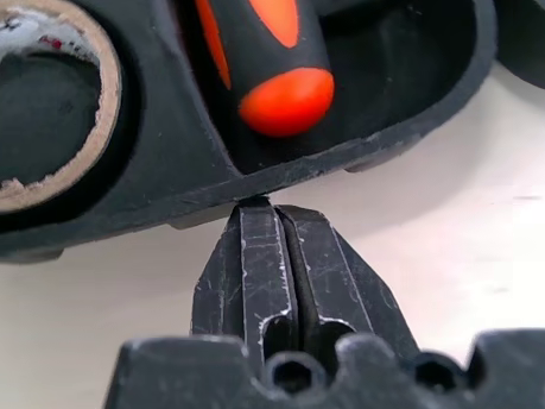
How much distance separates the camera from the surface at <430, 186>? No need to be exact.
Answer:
0.13 m
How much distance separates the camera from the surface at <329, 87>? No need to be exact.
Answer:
0.11 m
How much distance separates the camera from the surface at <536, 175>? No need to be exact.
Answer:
0.13 m
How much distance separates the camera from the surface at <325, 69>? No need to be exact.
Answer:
0.11 m
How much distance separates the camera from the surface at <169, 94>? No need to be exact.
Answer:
0.11 m
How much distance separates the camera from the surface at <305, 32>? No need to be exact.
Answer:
0.11 m
